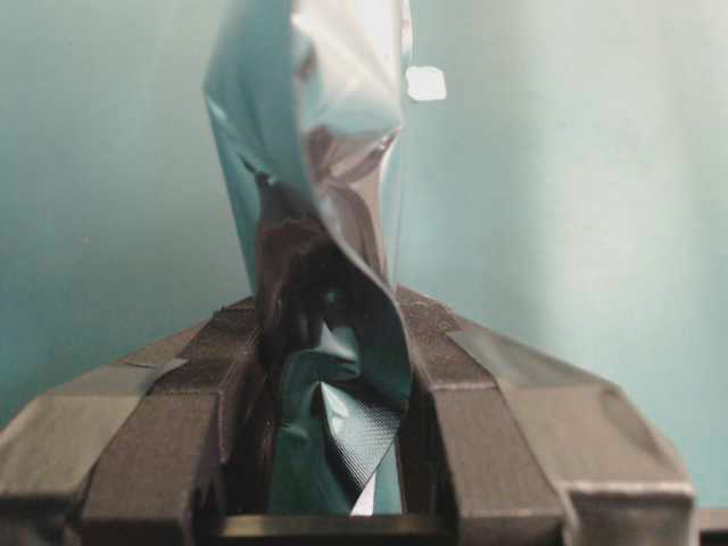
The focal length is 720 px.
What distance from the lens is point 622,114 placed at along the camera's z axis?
18.3 cm

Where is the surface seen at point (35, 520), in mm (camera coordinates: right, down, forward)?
(-32, 26, 73)

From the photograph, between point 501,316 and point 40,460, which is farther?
point 501,316

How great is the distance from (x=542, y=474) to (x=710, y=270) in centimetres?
11.7

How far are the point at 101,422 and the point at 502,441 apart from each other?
0.048 m

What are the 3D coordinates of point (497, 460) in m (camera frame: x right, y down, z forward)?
(0.016, 0.021, 0.078)

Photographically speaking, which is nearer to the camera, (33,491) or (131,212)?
(33,491)

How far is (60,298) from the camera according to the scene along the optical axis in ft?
0.543

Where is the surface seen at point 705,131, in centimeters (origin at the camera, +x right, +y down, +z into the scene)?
(9.0, -3.5, 18.2)

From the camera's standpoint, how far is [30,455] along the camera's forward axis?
8.1cm

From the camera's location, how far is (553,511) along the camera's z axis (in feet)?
0.231

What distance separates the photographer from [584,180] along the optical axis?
0.177 m

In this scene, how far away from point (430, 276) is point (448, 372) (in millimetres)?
74

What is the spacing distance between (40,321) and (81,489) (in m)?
0.098

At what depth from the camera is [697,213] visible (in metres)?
0.175

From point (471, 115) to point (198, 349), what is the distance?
0.102 meters

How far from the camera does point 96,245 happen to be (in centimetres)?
17.0

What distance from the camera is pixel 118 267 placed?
168 mm

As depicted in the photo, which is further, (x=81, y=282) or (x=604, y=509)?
(x=81, y=282)

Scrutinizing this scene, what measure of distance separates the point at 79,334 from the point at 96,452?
0.087 m

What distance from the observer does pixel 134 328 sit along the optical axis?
0.164 metres
